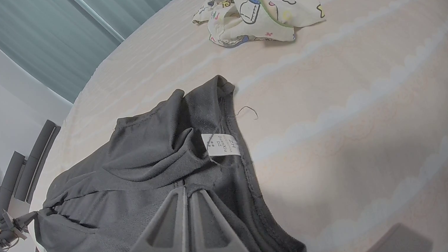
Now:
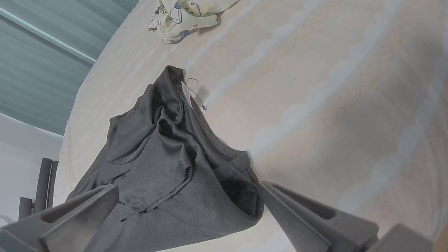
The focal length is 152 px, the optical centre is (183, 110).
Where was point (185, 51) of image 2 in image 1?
[241, 62]
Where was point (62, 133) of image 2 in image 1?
[72, 101]
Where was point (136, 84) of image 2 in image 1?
[163, 82]
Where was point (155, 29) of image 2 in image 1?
[202, 23]
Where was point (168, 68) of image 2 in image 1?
[218, 78]
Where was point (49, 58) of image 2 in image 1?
[79, 25]
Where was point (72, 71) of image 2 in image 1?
[98, 44]
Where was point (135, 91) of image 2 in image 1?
[160, 91]
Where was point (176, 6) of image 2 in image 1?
[252, 0]
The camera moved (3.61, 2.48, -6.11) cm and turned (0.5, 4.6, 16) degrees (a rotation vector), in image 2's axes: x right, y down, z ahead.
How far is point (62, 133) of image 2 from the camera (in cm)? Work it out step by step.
In image 1: (72, 101)
Lens distortion: too large to triangulate
Depth by eye ~ 204.4 cm
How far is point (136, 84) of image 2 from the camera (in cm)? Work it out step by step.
In image 1: (163, 82)
Lens distortion: small
With the camera's turn undone = (163, 82) rotated by (-0.5, -4.6, -16) degrees = (144, 91)
Shift in x = 144 - 136 = 8 px, too small to triangulate
Depth by eye ~ 33.3 cm
